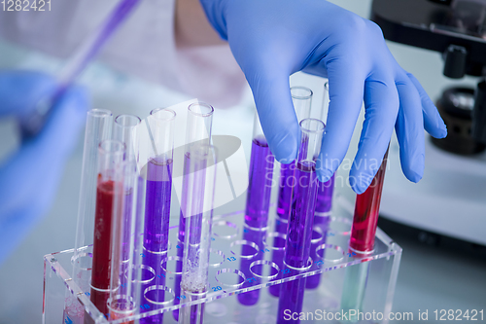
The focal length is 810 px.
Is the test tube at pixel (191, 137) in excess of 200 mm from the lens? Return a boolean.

true

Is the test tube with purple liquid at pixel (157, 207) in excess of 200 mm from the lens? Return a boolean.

true

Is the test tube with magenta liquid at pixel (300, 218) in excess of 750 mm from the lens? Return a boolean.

false

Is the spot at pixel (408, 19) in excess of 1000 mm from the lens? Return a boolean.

false

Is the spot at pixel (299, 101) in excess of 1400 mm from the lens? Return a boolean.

false

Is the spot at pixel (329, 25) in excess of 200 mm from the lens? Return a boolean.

true

